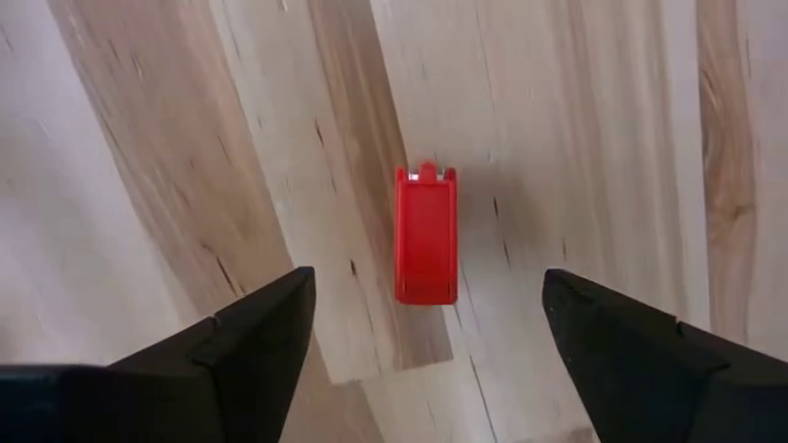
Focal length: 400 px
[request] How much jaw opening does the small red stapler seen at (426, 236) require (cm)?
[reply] approx. 1.7 centimeters
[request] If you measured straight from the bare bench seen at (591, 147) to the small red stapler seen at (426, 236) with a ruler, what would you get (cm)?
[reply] approx. 6.0 centimeters
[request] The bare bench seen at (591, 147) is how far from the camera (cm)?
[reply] approx. 12.1 centimeters
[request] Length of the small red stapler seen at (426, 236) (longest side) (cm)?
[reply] approx. 3.9 centimeters
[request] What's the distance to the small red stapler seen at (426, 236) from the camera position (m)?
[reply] approx. 0.108 meters
